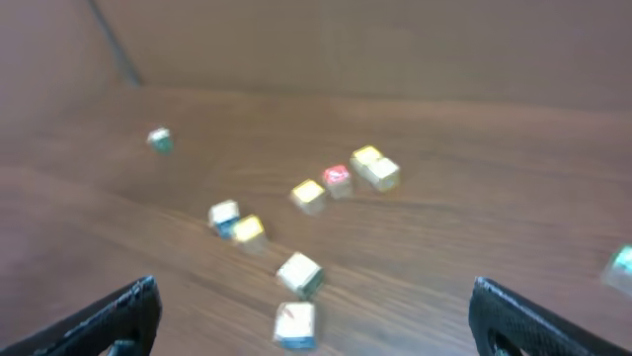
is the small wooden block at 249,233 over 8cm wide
No.

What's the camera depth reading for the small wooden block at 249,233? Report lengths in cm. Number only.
38.4

